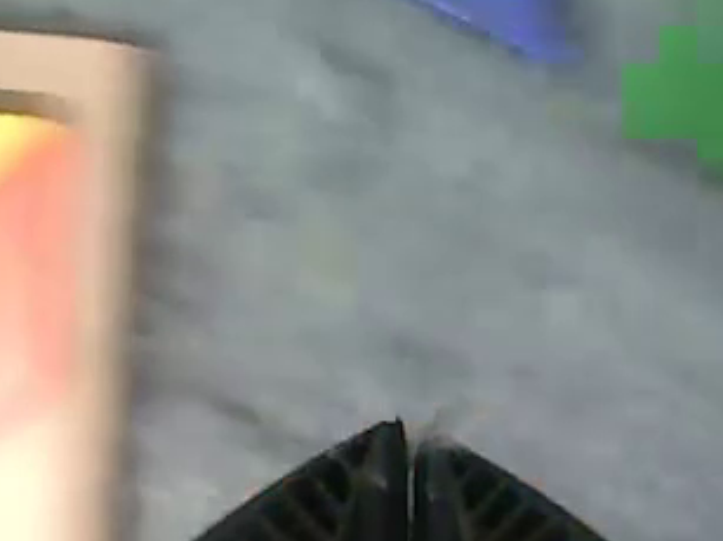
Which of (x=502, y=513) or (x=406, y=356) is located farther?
(x=406, y=356)

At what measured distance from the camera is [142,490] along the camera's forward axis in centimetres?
21.6

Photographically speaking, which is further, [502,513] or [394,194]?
[394,194]

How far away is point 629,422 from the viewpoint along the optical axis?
20.1cm

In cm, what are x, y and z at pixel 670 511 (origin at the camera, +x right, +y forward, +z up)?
(6.0, 20.3, -4.8)

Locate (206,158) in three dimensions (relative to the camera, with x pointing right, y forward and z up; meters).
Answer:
(-0.029, 0.204, 0.021)

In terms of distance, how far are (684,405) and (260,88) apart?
0.100m

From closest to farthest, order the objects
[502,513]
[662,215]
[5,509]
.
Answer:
[502,513] → [662,215] → [5,509]

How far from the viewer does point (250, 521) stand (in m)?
0.108

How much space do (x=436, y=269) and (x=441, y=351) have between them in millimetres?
16

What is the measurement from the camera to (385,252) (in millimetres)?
202

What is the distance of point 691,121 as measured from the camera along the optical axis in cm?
19.0

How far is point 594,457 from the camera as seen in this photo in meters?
0.203

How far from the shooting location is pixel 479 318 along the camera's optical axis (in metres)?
0.202

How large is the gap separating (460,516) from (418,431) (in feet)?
0.312

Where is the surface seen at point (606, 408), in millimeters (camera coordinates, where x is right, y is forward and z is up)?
(47, 201, -27)

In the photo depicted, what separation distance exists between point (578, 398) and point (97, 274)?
9.2 cm

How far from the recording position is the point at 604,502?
20.4 cm

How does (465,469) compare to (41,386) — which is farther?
(41,386)

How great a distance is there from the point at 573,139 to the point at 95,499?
0.369 ft

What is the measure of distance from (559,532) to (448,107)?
106 mm

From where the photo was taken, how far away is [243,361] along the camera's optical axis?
20.9 cm

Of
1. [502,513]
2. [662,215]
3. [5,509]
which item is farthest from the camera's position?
[5,509]
